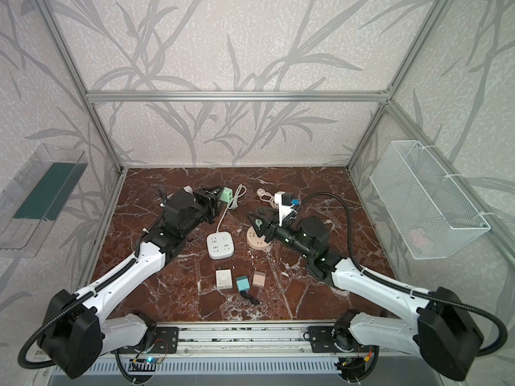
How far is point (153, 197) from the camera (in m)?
1.121
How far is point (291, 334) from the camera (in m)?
0.789
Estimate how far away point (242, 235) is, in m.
0.993
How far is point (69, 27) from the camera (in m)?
0.792
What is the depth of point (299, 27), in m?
0.810
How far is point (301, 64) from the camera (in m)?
0.900
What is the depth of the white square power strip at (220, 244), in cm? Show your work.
Opposite edges: (207, 247), (233, 242)
Real size ~ 10.1 cm
Apparent size = sqrt((233 - 207)**2 + (247 - 242)**2) = 26 px
Focal length ~ 240 px
Distance = focal length * real size / apparent size = 240 * 10.1 / 26 = 93.2 cm
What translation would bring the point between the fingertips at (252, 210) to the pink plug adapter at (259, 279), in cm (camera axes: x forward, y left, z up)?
10.9, -3.6, -25.4
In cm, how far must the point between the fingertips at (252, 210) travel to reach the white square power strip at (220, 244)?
25.5
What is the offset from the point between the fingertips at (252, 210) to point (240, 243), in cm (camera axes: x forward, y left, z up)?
21.6, 2.5, -15.0
